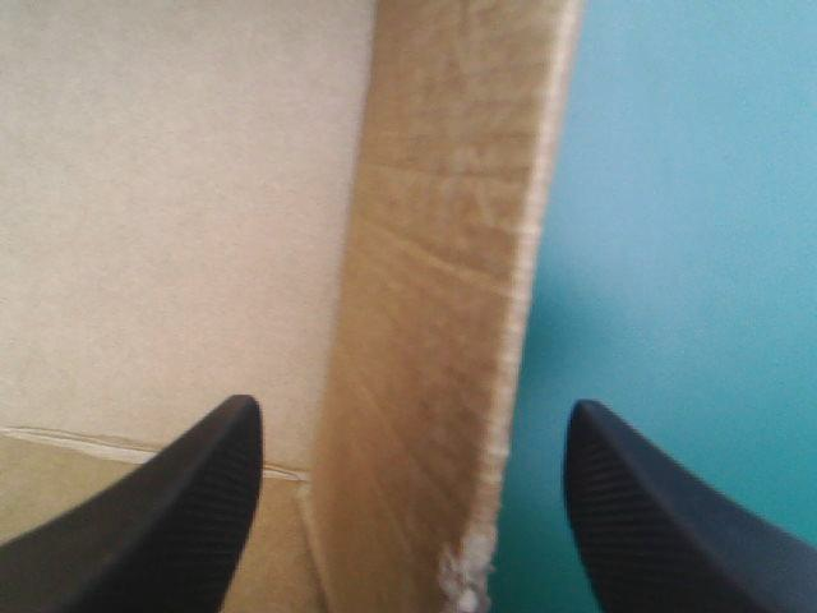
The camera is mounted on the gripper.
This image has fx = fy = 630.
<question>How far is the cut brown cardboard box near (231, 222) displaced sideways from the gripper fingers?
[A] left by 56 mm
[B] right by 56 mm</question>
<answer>A</answer>
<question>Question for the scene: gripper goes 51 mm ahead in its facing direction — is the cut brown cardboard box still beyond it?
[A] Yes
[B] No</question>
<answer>A</answer>
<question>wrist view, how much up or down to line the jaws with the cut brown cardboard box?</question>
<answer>up by 20 mm</answer>
